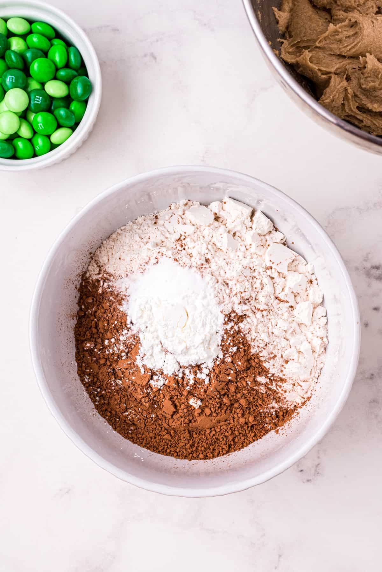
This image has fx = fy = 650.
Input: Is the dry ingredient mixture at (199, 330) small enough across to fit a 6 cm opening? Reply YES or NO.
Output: NO
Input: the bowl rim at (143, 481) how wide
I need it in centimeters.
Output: 18.2 cm
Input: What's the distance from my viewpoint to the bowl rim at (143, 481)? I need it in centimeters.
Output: 35.6 cm
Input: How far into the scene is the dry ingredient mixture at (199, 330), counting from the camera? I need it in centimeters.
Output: 35.5 cm
